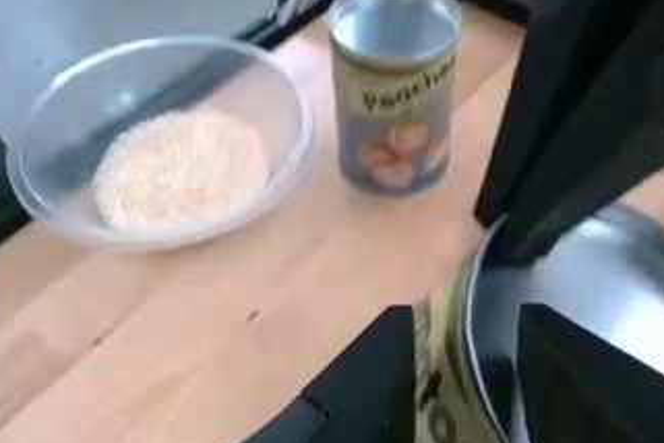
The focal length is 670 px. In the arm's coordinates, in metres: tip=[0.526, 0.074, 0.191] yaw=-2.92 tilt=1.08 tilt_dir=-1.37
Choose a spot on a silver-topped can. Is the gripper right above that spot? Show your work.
Silver-topped can: pixel (396, 19)
Spot straight below the gripper: (475, 342)
Error right in the image ≈ -0.015 m
Error up in the image ≈ 0.245 m
Image right, in the arm's axes = (cos(yaw), sin(yaw)) = (cos(-2.92), sin(-2.92)) = (-0.976, -0.220)
Image up, in the arm's axes = (-sin(yaw), cos(yaw)) = (0.220, -0.976)
Move = error right · image right + error up · image up = -0.015 · (-0.976, -0.220) + 0.245 · (0.220, -0.976) = (0.069, -0.236) m
Goal = tip + move = (0.526, 0.074) + (0.069, -0.236) = (0.595, -0.162) m
Distance to move = √(0.069² + (-0.236)²) = 0.246 m
Lined up (within 0.02 m)? 0.246 ≥ 0.02, so no
